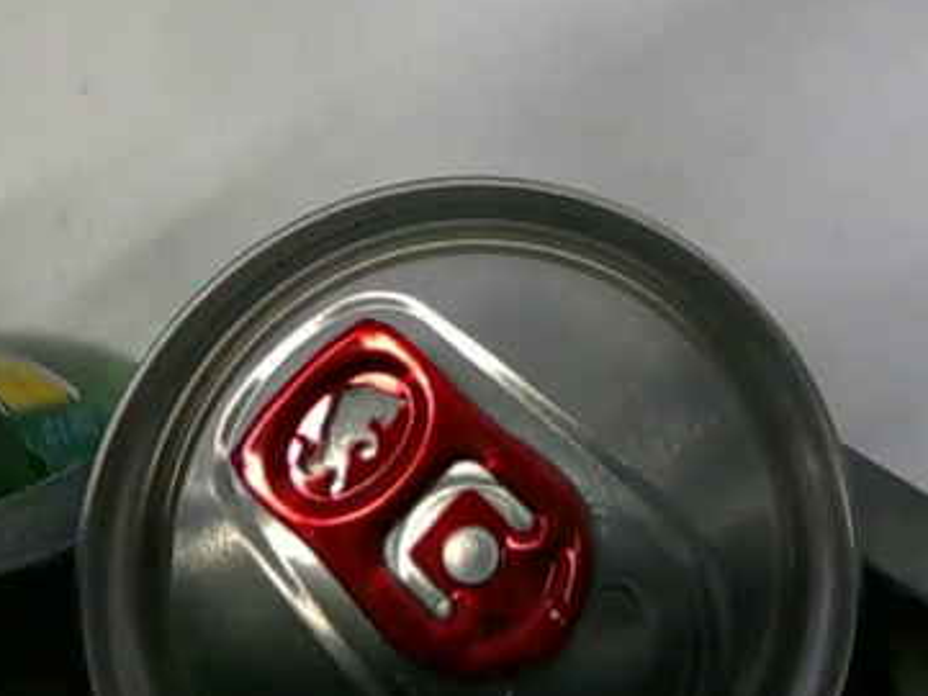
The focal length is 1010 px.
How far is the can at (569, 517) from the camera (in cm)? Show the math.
Actual size ≈ 5.6 cm
Opposite edges: (83, 517), (852, 517)
Size in pixels = 852 - 83 = 769 px
Depth = focal length * actual size / size in pixels = 1010 * 5.6 / 769 = 7.4 cm
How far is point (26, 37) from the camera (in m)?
0.315
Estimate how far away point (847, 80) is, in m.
0.333
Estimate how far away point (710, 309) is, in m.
0.077
